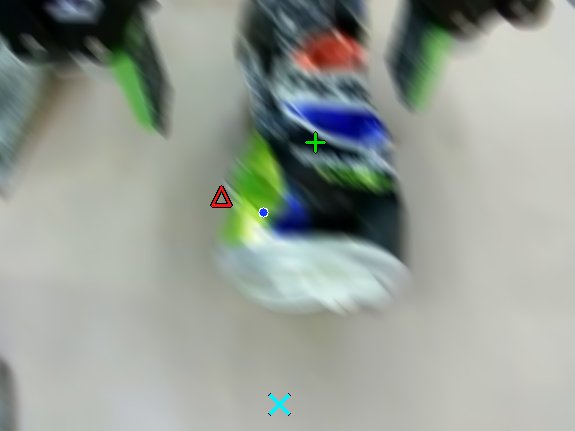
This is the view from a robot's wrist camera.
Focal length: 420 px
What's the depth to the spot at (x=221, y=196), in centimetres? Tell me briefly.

17 cm from the camera.

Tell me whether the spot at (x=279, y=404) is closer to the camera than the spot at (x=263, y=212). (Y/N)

N

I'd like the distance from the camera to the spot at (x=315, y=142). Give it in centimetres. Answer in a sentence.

It's roughly 12 cm from the lens.

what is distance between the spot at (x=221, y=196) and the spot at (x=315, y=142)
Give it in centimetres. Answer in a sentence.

It comes to 6 cm.

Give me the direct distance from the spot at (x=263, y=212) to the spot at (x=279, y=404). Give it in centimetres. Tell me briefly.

About 7 cm, straight-line.

